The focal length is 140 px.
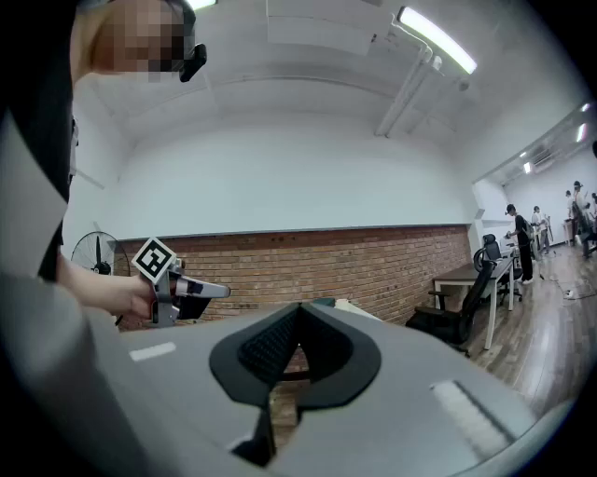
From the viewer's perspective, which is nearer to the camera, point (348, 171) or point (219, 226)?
point (219, 226)

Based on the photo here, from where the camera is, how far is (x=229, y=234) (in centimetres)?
116.7

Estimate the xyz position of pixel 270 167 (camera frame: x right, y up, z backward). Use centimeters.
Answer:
(-29.1, 68.8, -130.7)

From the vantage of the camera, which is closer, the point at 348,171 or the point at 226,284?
the point at 226,284

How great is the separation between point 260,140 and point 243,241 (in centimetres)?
115.0

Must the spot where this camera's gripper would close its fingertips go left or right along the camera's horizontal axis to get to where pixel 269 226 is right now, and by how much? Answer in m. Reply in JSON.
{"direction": "left", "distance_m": 0.255}

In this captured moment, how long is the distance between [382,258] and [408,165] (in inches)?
53.42

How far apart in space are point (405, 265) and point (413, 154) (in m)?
1.686

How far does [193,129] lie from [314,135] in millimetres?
1675

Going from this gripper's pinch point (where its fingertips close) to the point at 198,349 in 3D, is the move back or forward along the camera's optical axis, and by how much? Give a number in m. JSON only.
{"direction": "back", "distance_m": 0.065}

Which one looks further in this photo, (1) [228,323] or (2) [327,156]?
(2) [327,156]

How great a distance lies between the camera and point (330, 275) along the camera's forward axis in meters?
1.254

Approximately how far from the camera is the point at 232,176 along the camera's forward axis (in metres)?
1.253

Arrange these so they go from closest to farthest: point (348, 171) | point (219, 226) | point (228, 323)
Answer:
1. point (228, 323)
2. point (219, 226)
3. point (348, 171)

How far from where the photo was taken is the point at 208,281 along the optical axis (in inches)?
45.07

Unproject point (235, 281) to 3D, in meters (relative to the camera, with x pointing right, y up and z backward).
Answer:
(-0.582, -0.413, -1.171)

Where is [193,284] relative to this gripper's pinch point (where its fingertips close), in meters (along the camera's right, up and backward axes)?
(-0.190, -0.037, -0.110)

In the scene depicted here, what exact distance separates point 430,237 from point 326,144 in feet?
5.786

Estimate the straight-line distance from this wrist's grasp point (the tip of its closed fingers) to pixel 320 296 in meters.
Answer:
1.215

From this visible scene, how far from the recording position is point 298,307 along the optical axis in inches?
3.94

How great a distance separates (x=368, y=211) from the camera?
1284 mm

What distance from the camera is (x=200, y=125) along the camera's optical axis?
140.3 centimetres

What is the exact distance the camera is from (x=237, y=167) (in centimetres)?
128.0

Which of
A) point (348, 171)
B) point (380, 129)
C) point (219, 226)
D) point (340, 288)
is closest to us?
point (219, 226)

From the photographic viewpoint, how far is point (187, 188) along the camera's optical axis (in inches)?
46.79

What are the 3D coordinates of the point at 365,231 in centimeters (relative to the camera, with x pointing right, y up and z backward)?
(67.5, 4.8, -138.5)

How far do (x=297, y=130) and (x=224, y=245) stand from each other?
1.534 m
